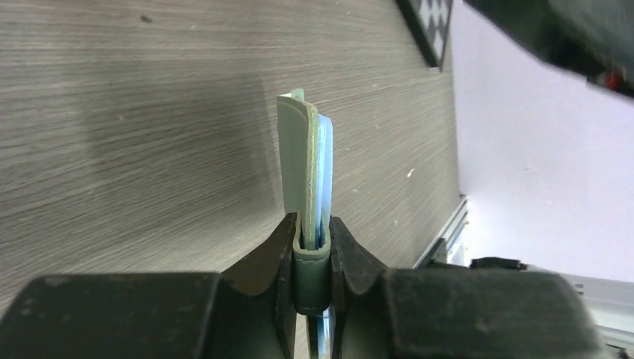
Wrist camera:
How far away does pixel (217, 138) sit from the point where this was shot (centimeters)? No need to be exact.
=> 23 cm.
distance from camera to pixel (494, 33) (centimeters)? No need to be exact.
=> Somewhere near 64 cm.
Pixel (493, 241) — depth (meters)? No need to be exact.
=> It's about 0.78 m away.
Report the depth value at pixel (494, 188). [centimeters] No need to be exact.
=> Approximately 73 cm.
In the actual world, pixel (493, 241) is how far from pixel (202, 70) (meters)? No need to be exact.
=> 0.79 m or so.
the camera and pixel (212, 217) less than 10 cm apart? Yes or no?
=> No.
